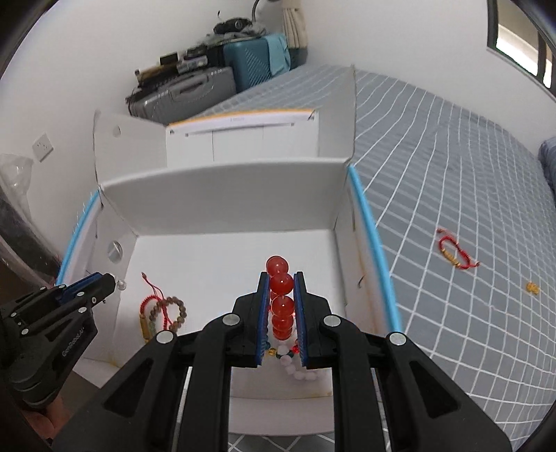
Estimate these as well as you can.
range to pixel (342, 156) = 25.0 centimetres
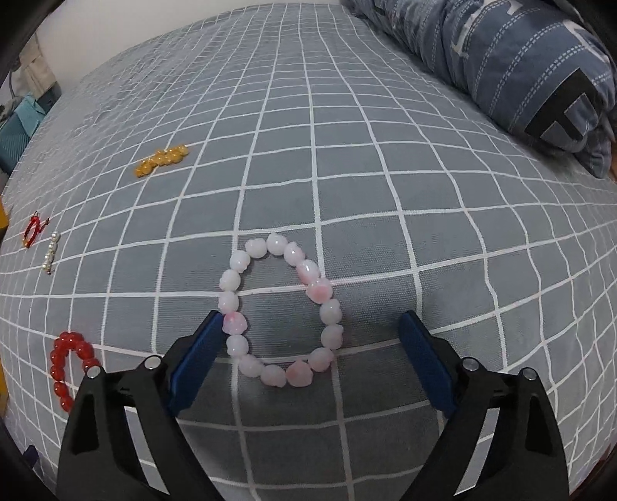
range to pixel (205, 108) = 23.0 centimetres
